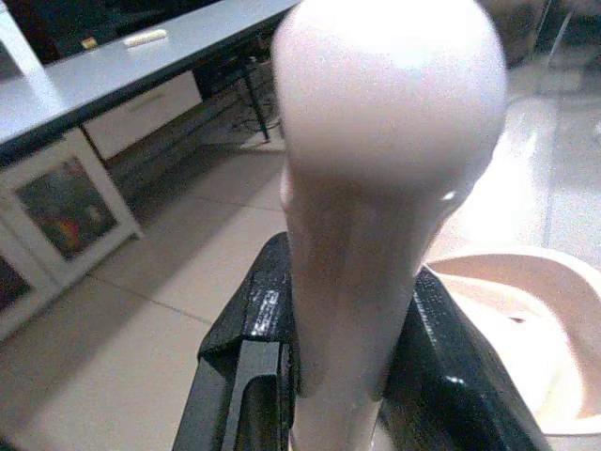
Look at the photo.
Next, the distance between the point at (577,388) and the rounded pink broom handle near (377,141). 45.2 cm
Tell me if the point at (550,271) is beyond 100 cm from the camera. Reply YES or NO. NO
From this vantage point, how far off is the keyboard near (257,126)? I can't spot any keyboard.
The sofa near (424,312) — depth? There isn't a sofa in this view.
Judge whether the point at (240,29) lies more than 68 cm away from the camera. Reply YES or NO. YES
